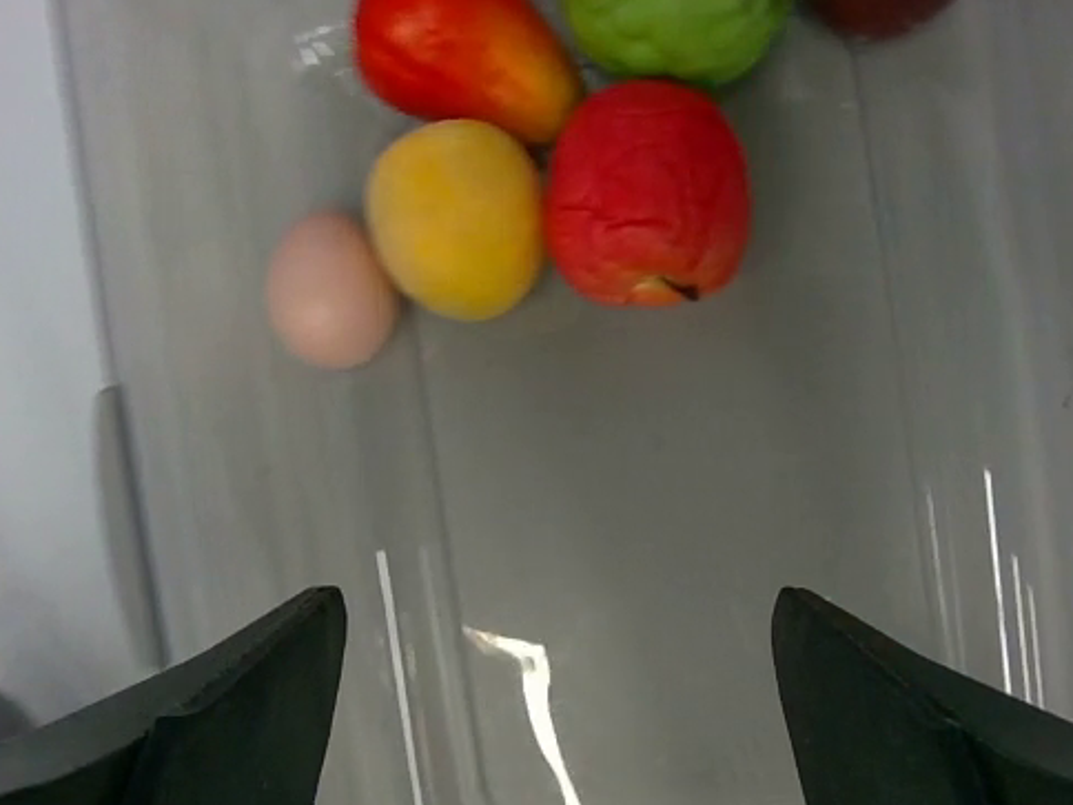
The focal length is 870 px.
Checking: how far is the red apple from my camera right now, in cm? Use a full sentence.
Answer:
The scene depth at the red apple is 25.5 centimeters.
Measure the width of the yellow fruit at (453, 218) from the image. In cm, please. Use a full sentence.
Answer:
The width of the yellow fruit at (453, 218) is 5.8 centimeters.
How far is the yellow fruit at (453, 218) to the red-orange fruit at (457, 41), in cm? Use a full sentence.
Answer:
The real-world distance between the yellow fruit at (453, 218) and the red-orange fruit at (457, 41) is approximately 5.8 centimeters.
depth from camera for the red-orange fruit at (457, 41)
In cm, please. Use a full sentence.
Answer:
The z-distance from the camera to the red-orange fruit at (457, 41) is 27.5 centimeters.
